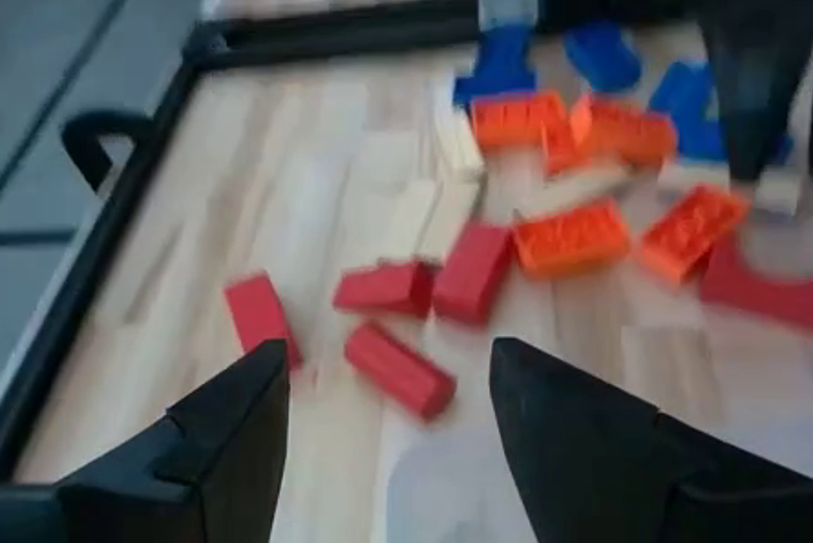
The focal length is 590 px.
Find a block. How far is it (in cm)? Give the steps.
Location: (477, 269)
Edge pixels: (452, 319), (493, 225)
Size in pixels = √((493 − 452)² + (319 − 225)²) = 103 px
Actual size ≈ 6.5 cm
Distance = focal length × actual size / size in pixels = 590 × 6.5 / 103 = 37.2 cm
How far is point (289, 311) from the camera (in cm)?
39.9
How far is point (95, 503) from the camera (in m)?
0.039
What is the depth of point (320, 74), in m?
0.565
